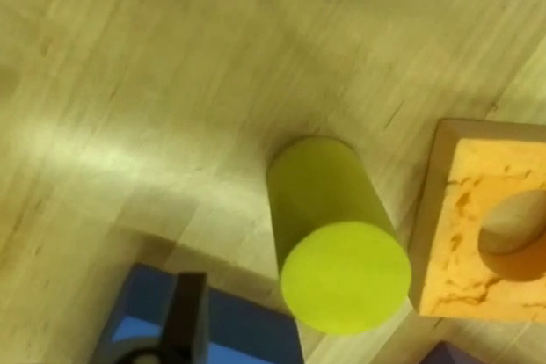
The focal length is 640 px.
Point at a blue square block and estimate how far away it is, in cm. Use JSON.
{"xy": [256, 363], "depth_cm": 24.2}
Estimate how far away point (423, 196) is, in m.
0.250
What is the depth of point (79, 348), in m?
0.280
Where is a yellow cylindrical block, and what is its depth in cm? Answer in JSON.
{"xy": [342, 258], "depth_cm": 18.1}
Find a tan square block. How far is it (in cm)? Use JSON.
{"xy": [498, 161], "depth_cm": 22.7}
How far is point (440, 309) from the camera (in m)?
0.253
